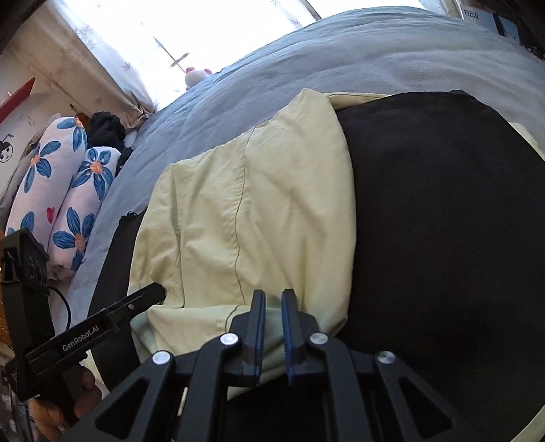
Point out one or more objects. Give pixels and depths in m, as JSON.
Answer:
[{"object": "black cloth", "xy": [454, 242], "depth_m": 0.082}]

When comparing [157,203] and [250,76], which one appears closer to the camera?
[157,203]

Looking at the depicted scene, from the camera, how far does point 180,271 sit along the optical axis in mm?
172

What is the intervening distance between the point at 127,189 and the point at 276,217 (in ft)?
1.855

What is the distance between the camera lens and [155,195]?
0.240m

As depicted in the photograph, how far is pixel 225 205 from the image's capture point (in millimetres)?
178

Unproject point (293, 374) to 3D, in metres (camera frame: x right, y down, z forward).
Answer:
(0.007, 0.048, 0.058)

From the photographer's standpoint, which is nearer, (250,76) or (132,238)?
(132,238)

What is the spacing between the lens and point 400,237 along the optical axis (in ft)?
0.335

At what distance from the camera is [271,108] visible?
0.982 ft

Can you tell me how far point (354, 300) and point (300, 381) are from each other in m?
0.056

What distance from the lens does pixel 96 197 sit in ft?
2.189

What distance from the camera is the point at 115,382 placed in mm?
142

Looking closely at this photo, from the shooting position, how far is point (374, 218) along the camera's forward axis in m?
0.117

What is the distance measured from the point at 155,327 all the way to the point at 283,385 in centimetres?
10.5

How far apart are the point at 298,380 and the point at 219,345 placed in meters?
0.030

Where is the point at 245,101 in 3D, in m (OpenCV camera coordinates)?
(-0.052, -0.230, 0.377)

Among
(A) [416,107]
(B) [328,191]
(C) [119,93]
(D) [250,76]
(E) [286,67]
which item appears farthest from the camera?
(C) [119,93]
